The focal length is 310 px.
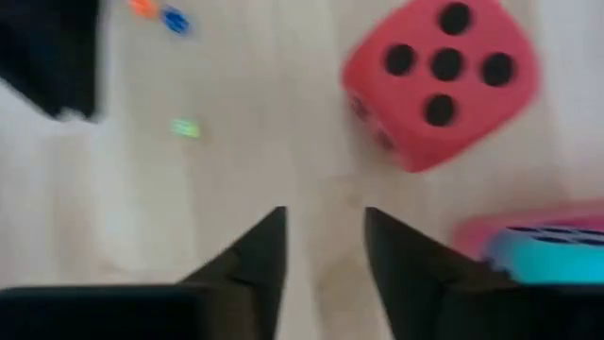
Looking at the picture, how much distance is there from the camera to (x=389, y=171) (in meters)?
0.231

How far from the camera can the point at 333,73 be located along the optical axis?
9.37 inches

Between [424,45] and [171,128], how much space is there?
0.671ft

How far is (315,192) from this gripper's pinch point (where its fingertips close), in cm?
13.1

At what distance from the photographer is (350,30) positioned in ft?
0.774

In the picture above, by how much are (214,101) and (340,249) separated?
15.6 cm

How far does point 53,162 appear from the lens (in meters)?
0.280

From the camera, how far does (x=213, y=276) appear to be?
2.38 inches

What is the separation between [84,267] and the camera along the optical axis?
271 millimetres

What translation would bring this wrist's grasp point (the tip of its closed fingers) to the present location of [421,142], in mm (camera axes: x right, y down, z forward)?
(51, -32, 47)

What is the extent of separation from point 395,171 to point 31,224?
32.8cm

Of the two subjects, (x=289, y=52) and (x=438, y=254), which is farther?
(x=289, y=52)

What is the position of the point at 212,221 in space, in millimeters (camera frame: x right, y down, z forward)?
(-72, 43, 253)

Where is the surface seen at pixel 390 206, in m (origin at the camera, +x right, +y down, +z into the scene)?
(0.067, 0.028, 0.230)

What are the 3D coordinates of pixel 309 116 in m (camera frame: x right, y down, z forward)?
(0.006, -0.041, 0.241)

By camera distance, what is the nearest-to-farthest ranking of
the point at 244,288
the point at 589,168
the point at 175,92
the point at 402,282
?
the point at 244,288
the point at 402,282
the point at 589,168
the point at 175,92

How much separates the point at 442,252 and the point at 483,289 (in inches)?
0.63

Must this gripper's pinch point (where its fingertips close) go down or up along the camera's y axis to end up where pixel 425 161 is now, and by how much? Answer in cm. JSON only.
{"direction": "up", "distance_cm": 2.3}

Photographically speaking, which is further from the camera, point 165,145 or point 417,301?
point 165,145

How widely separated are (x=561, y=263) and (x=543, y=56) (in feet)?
0.490

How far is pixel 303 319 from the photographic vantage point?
0.240 meters

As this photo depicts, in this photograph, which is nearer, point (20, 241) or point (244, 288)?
point (244, 288)

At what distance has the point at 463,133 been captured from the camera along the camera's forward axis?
5.92 inches

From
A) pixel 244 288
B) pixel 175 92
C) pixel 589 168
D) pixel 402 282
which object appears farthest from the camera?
pixel 175 92

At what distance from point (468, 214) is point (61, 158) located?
0.347 m

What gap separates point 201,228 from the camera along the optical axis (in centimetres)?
25.5

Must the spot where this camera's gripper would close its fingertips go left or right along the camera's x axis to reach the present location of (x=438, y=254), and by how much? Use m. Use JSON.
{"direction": "right", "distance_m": 0.021}
